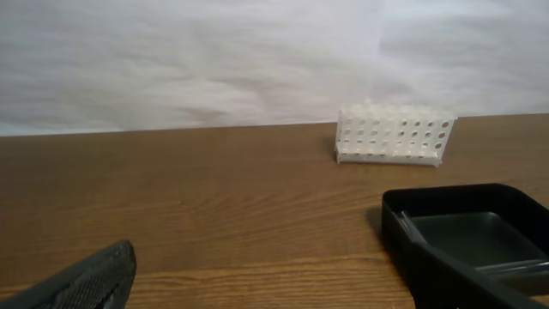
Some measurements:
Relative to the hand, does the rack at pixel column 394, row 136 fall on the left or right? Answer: Right
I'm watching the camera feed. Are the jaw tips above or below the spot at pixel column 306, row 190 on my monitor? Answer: Below
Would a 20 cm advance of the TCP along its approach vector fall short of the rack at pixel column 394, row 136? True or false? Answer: True
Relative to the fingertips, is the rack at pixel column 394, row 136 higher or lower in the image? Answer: Higher
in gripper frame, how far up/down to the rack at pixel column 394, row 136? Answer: 10.8 cm down
